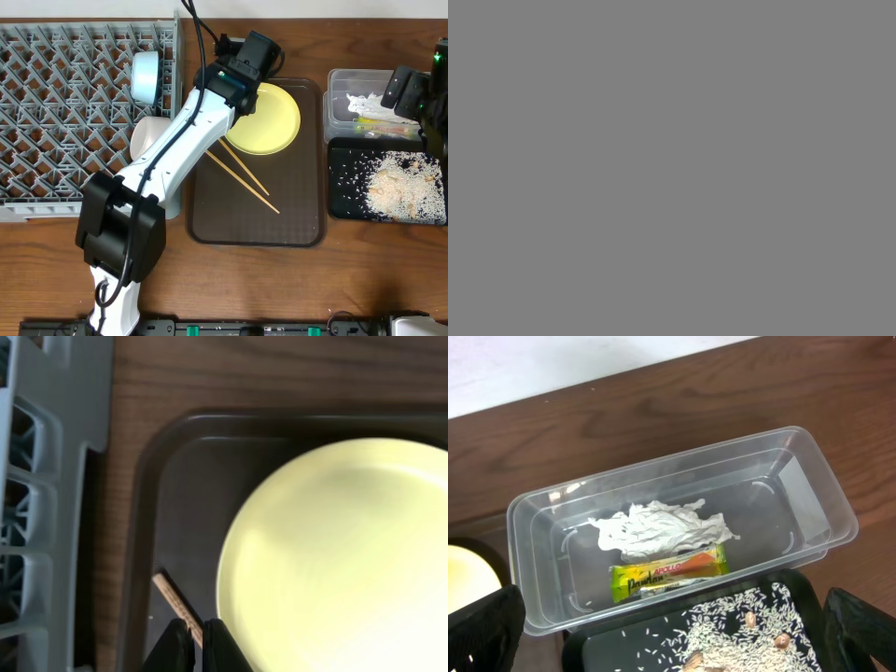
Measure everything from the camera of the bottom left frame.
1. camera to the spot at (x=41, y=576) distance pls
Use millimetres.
186 millimetres.
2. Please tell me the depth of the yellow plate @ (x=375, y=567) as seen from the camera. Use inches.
The yellow plate @ (x=375, y=567) sits about 8.5 inches away.
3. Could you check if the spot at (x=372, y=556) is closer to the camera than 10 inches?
yes
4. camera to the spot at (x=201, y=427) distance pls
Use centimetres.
It's 25.7 centimetres away.
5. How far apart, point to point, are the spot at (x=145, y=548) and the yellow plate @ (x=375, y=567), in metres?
Around 0.147 metres.
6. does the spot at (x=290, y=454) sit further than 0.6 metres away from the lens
no
